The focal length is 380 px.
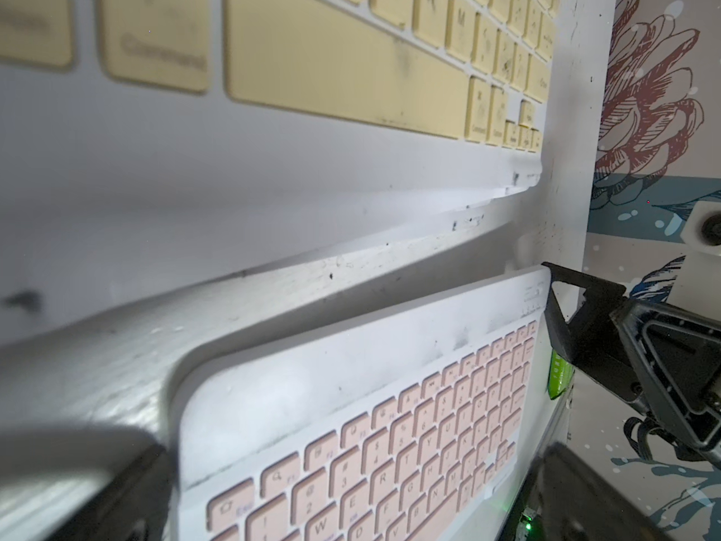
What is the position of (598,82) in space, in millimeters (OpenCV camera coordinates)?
(283, -211, 443)

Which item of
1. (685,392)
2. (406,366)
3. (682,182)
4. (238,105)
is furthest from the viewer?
(682,182)

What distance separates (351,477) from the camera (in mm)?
150

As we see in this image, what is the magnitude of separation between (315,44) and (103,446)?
9.6cm

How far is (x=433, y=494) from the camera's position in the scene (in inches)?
8.21

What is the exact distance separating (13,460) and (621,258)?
26.94 inches

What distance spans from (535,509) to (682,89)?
52.1 centimetres

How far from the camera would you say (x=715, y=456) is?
8.77 inches

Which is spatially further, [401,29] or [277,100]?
[401,29]

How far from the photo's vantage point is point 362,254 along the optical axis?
14.7cm

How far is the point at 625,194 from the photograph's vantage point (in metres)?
0.55

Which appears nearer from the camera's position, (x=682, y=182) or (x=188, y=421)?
(x=188, y=421)

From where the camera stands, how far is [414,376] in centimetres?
16.6

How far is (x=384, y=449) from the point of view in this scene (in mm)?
162

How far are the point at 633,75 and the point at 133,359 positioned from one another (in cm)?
65.1

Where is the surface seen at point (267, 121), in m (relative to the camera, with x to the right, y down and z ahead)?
(-0.018, -0.027, 0.069)

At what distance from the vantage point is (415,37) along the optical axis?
0.10 meters

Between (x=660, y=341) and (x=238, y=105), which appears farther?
(x=660, y=341)

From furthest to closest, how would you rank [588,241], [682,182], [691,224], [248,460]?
[588,241] → [682,182] → [691,224] → [248,460]

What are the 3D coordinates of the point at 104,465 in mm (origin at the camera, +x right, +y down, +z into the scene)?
(-60, 42, 89)

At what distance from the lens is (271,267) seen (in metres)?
0.11

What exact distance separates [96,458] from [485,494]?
277 millimetres

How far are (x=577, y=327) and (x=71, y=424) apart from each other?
1.015 ft
